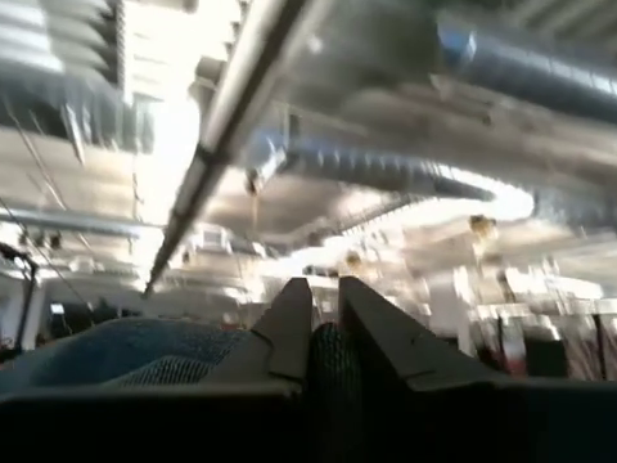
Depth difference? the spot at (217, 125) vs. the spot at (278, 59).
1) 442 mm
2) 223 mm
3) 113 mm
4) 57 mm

1)

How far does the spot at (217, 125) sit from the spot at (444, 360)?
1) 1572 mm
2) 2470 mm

1)

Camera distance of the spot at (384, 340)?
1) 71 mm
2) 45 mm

1)

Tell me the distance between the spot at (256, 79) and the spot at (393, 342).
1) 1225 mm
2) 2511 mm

1)

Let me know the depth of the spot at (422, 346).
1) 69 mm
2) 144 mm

1)

